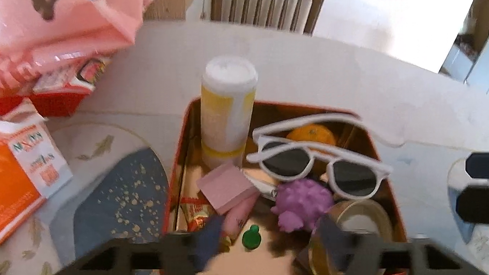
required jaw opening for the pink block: 1.5 inches
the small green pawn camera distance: 8.7 inches
